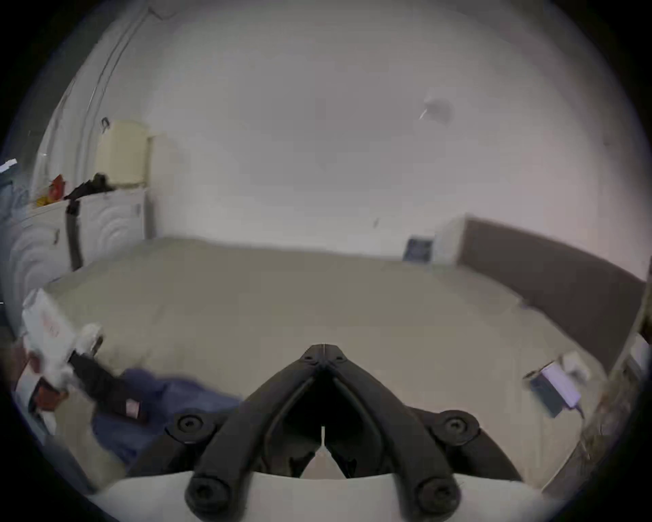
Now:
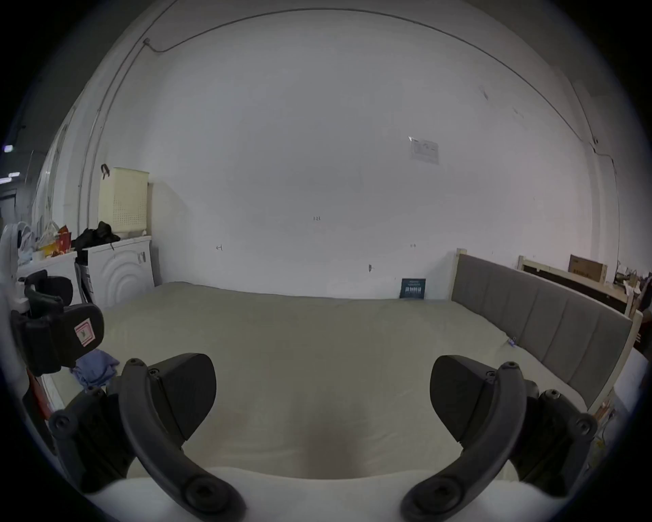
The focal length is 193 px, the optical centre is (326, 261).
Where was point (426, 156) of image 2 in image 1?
[436, 120]
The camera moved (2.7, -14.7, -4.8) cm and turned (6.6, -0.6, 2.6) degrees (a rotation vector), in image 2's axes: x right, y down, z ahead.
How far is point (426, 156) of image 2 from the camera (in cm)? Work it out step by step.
In image 1: (436, 120)
Lens distortion: too large to triangulate
Estimated depth ≈ 102.9 cm
